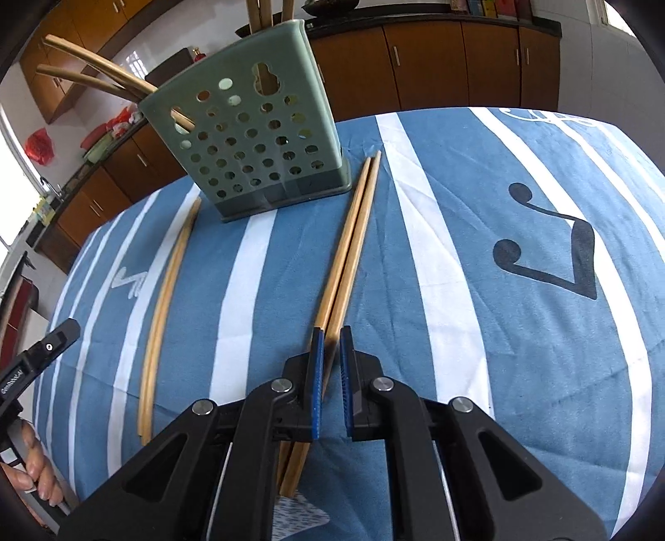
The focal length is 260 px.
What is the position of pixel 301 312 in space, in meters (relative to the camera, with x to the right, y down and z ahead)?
(-0.019, 0.025, 0.152)

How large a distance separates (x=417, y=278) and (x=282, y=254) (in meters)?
0.096

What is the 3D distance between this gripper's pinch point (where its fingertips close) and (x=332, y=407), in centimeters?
3.5

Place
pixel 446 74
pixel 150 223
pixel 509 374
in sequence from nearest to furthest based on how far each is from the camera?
pixel 509 374 → pixel 150 223 → pixel 446 74

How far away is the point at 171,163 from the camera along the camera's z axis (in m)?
1.255

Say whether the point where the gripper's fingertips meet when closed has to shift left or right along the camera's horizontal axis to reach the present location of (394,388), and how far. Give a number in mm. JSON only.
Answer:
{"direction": "right", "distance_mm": 19}

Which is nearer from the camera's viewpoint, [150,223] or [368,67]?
[150,223]

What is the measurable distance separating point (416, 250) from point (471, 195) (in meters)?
0.071

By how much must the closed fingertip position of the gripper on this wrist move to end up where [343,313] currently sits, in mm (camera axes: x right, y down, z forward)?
(5, -13, 11)

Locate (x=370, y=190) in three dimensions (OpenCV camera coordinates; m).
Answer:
(0.029, -0.062, 0.193)

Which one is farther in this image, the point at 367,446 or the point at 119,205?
the point at 119,205

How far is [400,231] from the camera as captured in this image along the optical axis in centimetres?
16.7

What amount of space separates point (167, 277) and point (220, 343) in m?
0.103

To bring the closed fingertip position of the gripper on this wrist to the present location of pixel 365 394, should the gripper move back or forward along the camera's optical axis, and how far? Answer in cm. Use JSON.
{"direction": "back", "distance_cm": 5.1}

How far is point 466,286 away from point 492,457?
10.0 centimetres

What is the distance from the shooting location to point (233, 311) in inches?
6.54

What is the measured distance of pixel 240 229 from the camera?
0.717ft

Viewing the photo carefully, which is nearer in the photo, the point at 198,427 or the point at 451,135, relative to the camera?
the point at 198,427

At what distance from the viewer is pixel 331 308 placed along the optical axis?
5.68 inches

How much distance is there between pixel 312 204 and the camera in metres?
0.208

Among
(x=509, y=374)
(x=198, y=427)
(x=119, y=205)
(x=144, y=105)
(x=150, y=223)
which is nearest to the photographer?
(x=198, y=427)

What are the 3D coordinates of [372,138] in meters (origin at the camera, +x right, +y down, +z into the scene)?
(0.043, -0.142, 0.250)

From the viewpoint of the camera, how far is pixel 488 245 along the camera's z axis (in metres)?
0.142

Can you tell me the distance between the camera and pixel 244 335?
0.503 ft

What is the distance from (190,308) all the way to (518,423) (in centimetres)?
22.8

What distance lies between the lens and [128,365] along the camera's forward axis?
0.165 meters

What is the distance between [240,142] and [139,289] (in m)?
0.190
